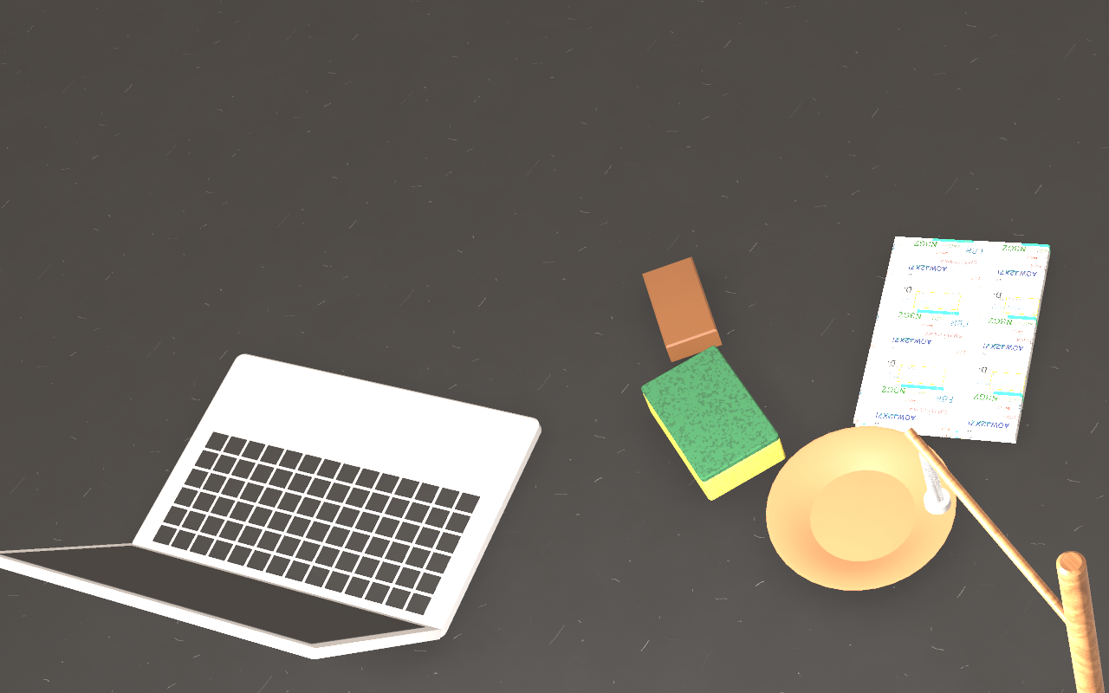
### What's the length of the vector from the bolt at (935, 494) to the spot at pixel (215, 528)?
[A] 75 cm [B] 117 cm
A

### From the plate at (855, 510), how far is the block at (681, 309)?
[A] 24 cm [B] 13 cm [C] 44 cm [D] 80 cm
A

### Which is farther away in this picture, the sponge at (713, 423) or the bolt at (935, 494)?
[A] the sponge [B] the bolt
A

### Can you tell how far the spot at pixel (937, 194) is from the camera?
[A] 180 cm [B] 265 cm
A

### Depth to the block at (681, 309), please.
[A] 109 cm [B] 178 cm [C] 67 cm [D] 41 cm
B

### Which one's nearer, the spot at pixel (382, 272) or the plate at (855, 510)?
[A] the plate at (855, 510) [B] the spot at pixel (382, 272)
A

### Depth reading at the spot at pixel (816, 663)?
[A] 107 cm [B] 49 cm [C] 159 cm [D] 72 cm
C

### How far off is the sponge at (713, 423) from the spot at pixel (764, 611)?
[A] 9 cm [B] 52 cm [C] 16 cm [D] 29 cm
C

